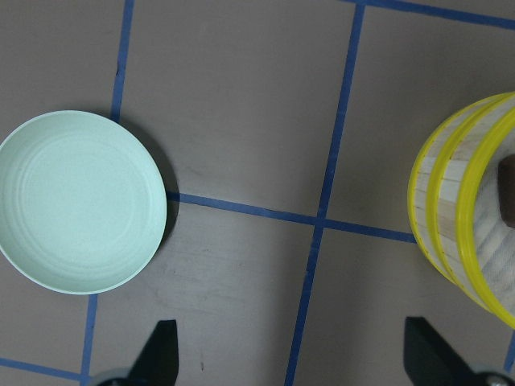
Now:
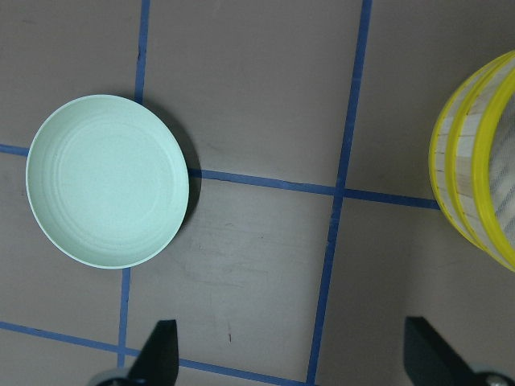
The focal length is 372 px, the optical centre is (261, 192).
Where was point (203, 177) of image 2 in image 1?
[182, 201]
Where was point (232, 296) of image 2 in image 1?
[207, 324]
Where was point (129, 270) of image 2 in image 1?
[97, 296]
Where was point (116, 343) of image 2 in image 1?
[78, 371]
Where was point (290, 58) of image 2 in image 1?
[277, 85]
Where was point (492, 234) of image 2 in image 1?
[472, 279]
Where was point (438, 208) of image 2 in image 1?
[414, 242]
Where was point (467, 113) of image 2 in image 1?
[450, 157]
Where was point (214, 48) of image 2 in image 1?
[199, 69]
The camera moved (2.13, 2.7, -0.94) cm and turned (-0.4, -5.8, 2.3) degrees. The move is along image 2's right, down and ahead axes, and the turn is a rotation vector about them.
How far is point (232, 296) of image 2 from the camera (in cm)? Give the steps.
In image 1: (207, 324)
Lens distortion: small
With the camera's turn undone = (207, 324) rotated by (0.4, 5.8, -2.3) degrees = (250, 321)
Disparity in y = 321 − 296 = 25 px
Pixels from centre = 321 − 192 = 129 px
Depth = (focal length × move down − pixels from centre × move ahead) / disparity = (372 × 2.7 − 129 × (-0.94)) / 25 = (1004.4 − (-121.26)) / 25 = 1125.66 / 25 = 45.0 cm
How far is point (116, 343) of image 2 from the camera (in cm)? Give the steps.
In image 1: (78, 371)
Lens distortion: small
With the camera's turn undone = (78, 371) rotated by (0.4, 5.8, -2.3) degrees = (130, 367)
Disparity in y = 367 − 343 = 24 px
Pixels from centre = 367 − 192 = 175 px
Depth = (focal length × move down − pixels from centre × move ahead) / disparity = (372 × 2.7 − 175 × (-0.94)) / 24 = (1004.4 − (-164.5)) / 24 = 1168.9 / 24 = 48.7 cm
